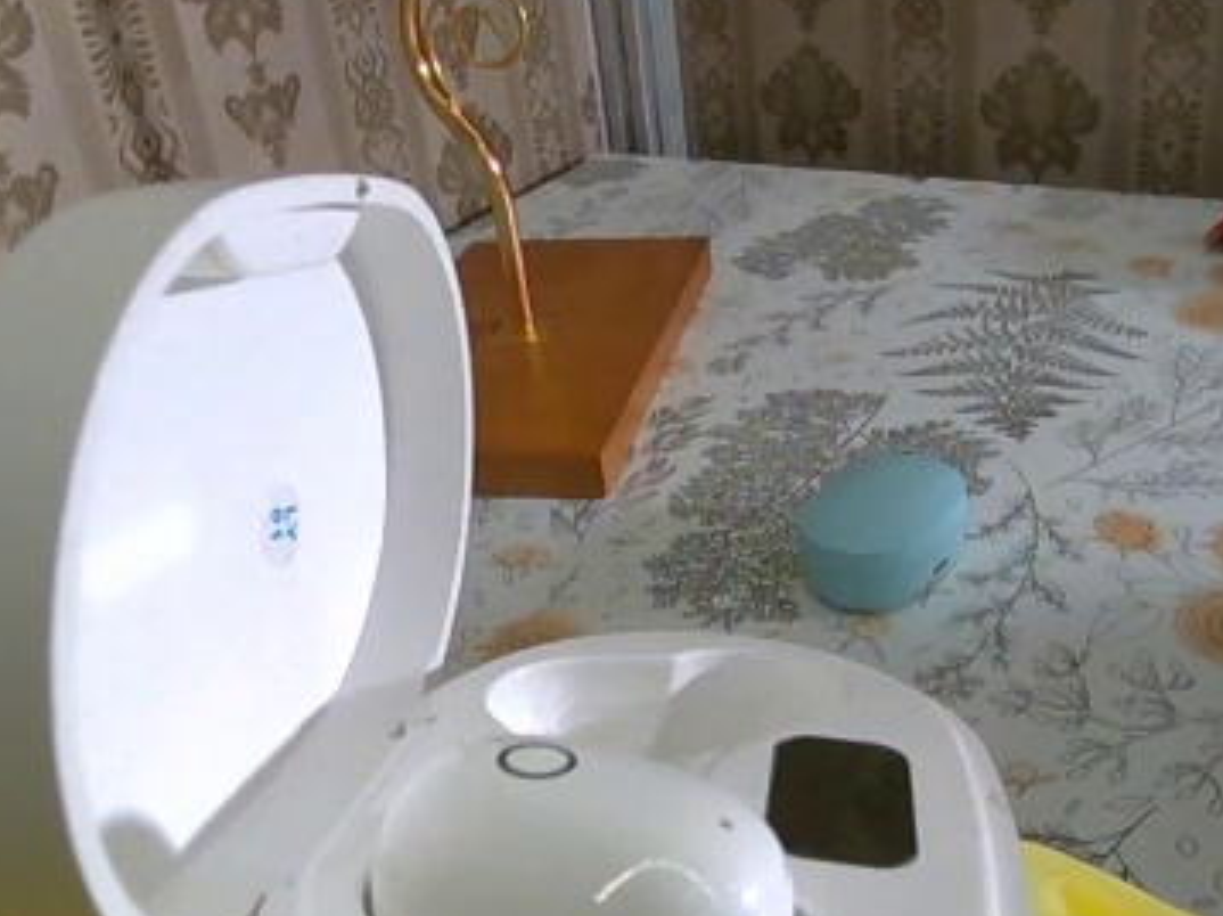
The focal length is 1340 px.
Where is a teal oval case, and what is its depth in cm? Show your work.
Pixel: (883, 528)
Endpoints: (801, 533), (965, 533)
Size in pixels = 965 − 801 = 164 px
Physical size ≈ 4.9 cm
Depth = focal length × physical size / size in pixels = 1340 × 4.9 / 164 = 40.0 cm
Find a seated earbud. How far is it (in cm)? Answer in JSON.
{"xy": [602, 880], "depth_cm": 6.1}
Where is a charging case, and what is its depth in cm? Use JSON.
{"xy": [186, 531], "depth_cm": 7.8}
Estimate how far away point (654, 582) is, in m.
0.417
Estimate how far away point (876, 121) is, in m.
0.798
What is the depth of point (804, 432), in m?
0.493
